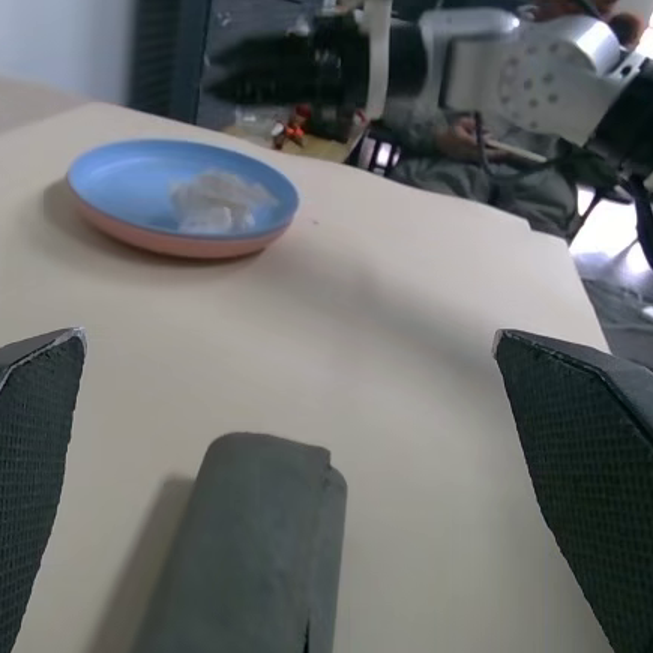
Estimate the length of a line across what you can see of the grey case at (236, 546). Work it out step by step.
True size ≈ 6.0 cm
Edge pixels: (175, 541), (339, 557)
Size in pixels = √((339 - 175)² + (557 - 541)²) = 165 px
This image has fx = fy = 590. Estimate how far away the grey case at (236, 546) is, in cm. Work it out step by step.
Distance = focal length × true size / size in pixels = 590 × 6.0 / 165 = 21.5 cm
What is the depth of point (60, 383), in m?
0.09
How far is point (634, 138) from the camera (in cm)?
33.3
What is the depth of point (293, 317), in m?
0.41
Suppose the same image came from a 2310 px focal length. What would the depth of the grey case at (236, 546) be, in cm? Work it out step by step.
Distance = focal length × true size / size in pixels = 2310 × 6.0 / 165 = 84.0 cm
